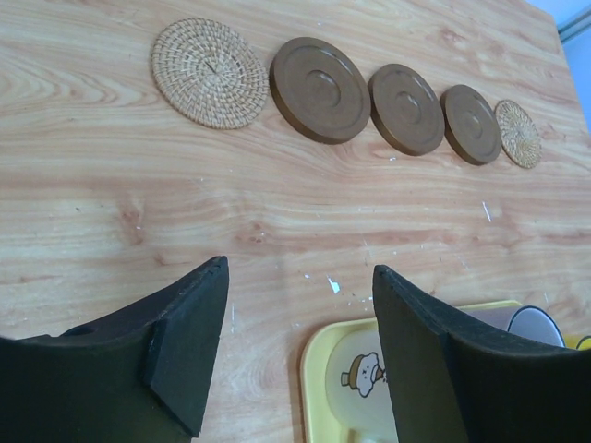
Input: How broad is the woven tan coaster at <208, 71>?
Output: Something like 98 millimetres.
Input: Compute the depth of the bare dark brown coaster at <473, 133> in camera coordinates.
Output: 460 millimetres, roughly.
Input: Checking: how far is the bare dark brown coaster at <473, 133> from the woven tan coaster at <208, 71>?
Output: Looks like 341 millimetres.
